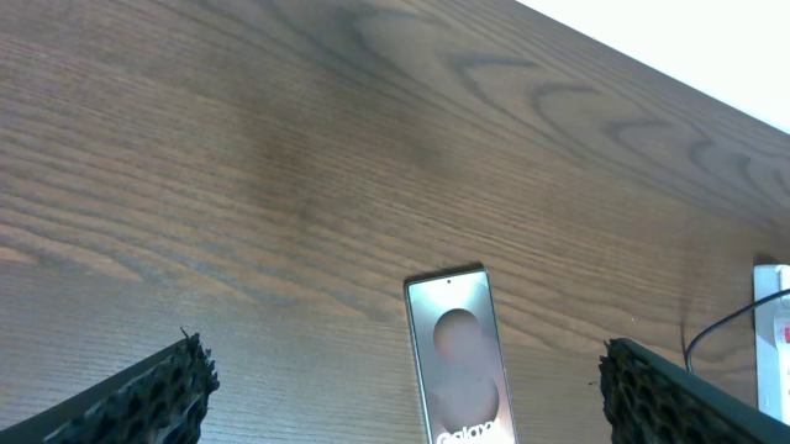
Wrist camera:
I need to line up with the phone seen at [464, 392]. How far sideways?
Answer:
Right 5.6 centimeters
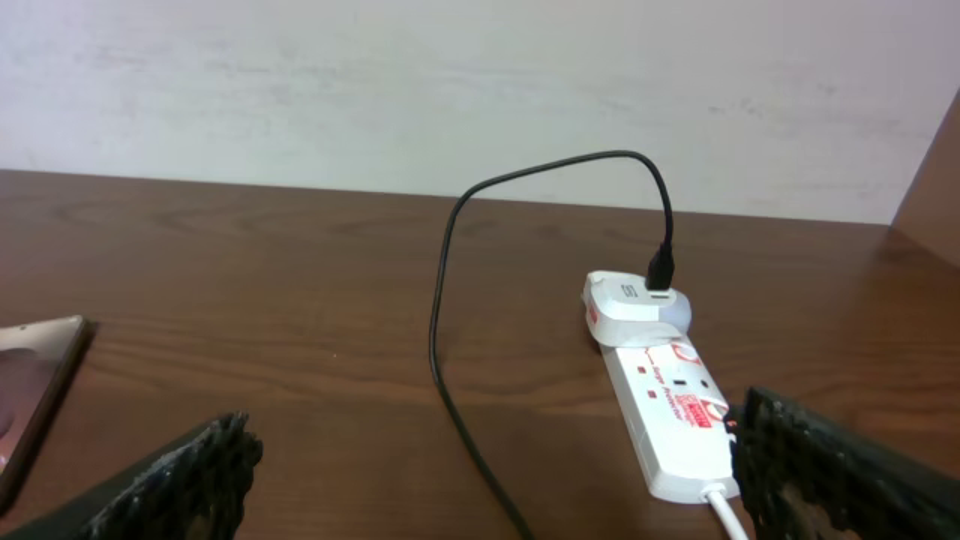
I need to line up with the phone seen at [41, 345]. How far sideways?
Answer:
Left 29.8 centimeters
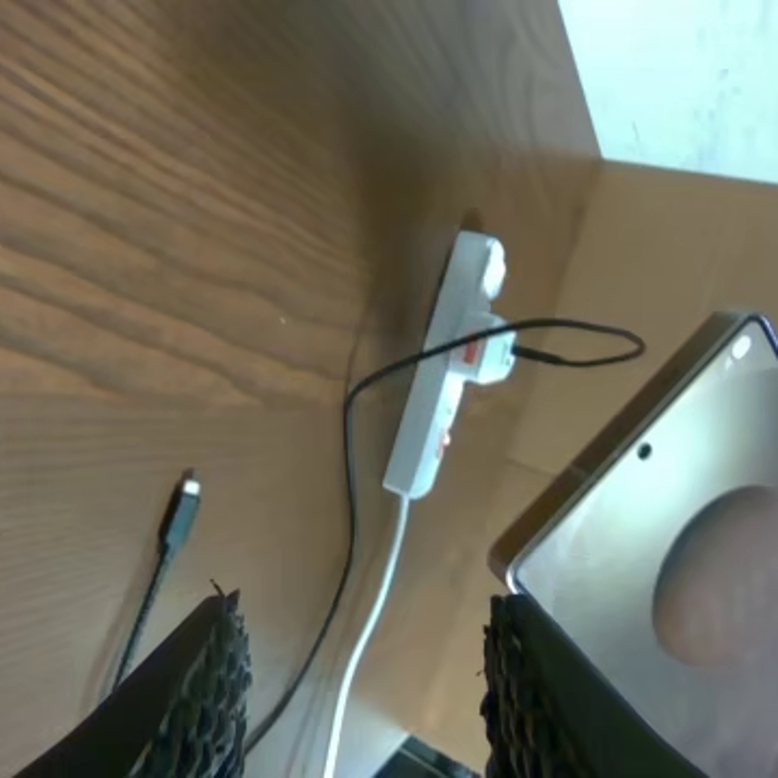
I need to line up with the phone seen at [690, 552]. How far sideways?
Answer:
Right 7.3 centimeters
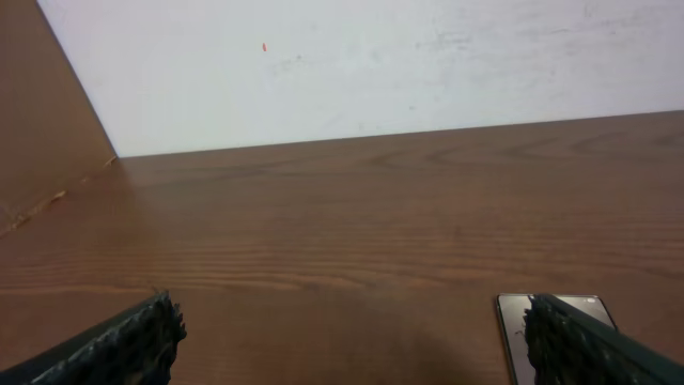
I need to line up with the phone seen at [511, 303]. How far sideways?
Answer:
Right 13.4 centimeters
